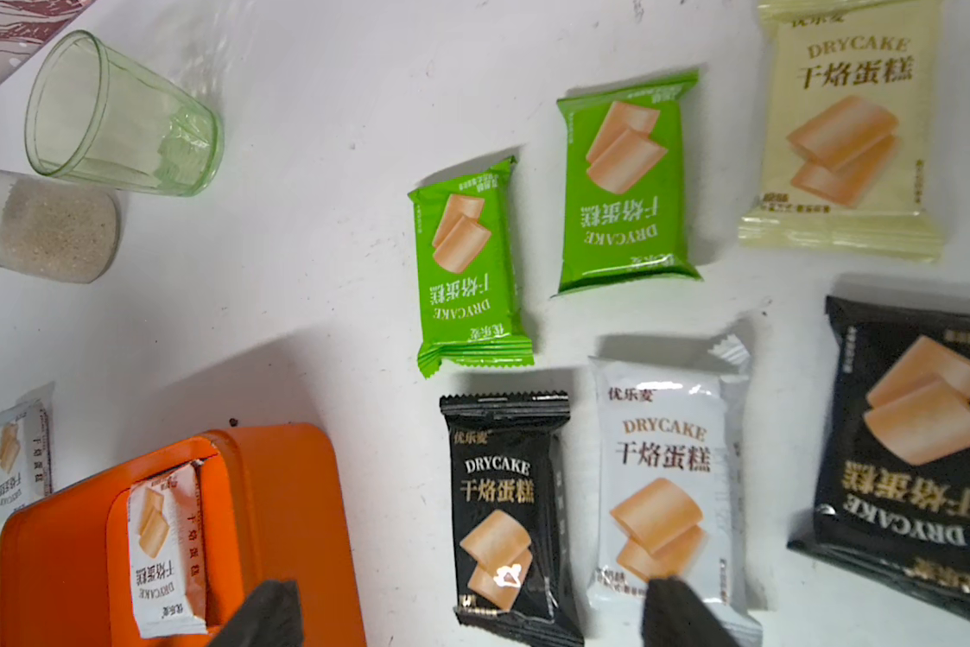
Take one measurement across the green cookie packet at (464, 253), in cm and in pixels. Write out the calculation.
Physical size ≈ 7.5 cm
Edge pixels: (458, 177), (475, 365)
Size in pixels = √((475 − 458)² + (365 − 177)²) = 189 px
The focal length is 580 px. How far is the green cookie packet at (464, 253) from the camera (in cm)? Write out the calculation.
Distance from the camera = focal length × physical size / size in pixels = 580 × 7.5 / 189 = 23.0 cm
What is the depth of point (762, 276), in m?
0.202
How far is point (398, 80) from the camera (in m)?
0.295
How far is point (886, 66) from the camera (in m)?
0.181
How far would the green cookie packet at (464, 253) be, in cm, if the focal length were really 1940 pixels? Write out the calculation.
Distance from the camera = focal length × physical size / size in pixels = 1940 × 7.5 / 189 = 77.0 cm
